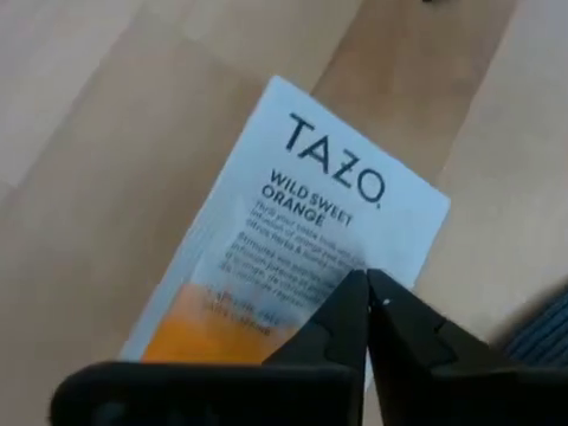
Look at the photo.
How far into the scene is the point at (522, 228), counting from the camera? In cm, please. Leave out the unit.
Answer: 12.8
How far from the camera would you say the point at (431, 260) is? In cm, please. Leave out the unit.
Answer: 11.8
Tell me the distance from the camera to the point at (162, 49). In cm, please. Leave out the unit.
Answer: 9.8
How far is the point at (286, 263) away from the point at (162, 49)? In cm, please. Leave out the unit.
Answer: 6.3
